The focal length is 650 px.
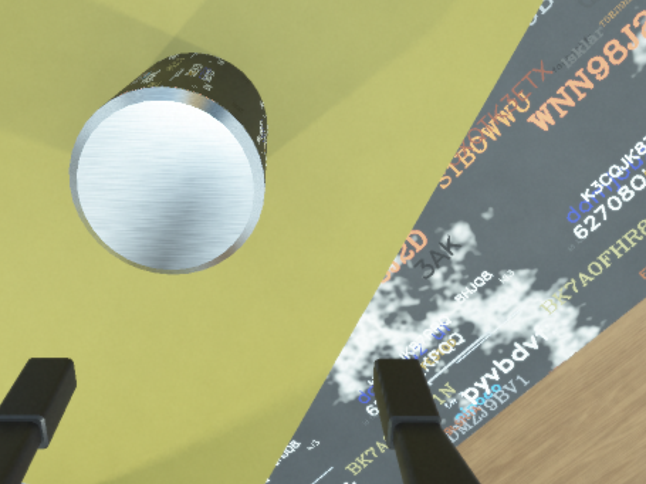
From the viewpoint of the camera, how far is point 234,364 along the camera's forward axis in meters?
0.401

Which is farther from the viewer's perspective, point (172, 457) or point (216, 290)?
point (172, 457)

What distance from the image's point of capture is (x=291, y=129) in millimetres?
348

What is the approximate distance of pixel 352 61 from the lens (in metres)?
0.337

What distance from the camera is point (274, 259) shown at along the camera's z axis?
37.6 cm

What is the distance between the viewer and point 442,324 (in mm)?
400

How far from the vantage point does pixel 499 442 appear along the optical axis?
1293mm

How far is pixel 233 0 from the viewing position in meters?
0.321

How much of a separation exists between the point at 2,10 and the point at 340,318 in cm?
24.5

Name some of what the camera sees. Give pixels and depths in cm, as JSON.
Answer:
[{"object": "can", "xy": [173, 166], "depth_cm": 23.8}]

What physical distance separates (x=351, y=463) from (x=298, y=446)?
0.126 feet

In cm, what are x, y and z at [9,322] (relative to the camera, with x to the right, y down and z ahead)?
(-18.9, 4.9, 38.0)

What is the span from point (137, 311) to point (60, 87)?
0.440ft

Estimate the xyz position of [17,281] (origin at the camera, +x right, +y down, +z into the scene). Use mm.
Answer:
(-178, 23, 370)

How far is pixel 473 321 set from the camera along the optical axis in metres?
0.400

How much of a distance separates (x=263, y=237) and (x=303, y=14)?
12.0 cm
